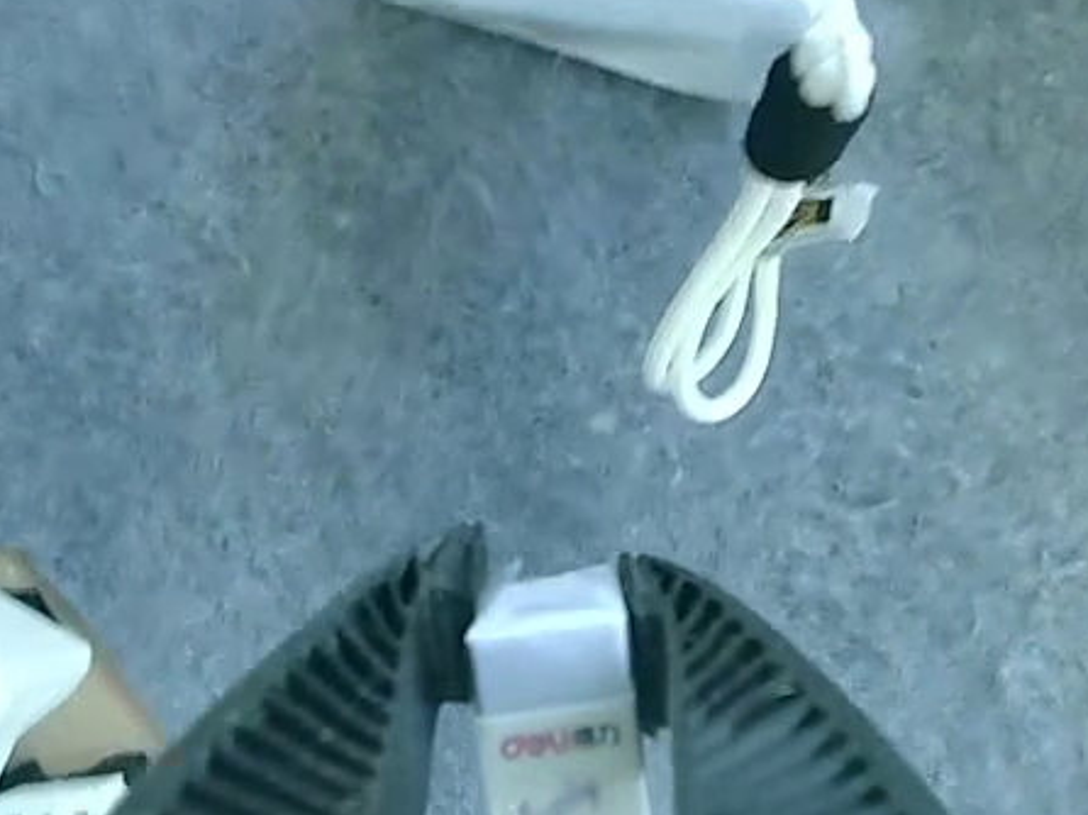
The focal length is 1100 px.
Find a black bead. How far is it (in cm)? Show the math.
Pixel: (796, 137)
Endpoints: (756, 101), (834, 159)
Size in the image = sqrt((834 - 756)^2 + (159 - 101)^2) = 97 px
Actual size: about 1.8 cm
Depth = focal length * actual size / size in the image = 1100 * 1.8 / 97 = 20.4 cm
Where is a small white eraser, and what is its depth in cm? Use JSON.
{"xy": [557, 686], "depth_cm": 11.6}
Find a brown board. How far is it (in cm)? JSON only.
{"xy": [98, 713], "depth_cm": 29.6}
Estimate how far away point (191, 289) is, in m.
0.317
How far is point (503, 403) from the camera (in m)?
0.316
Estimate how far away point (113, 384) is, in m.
0.312
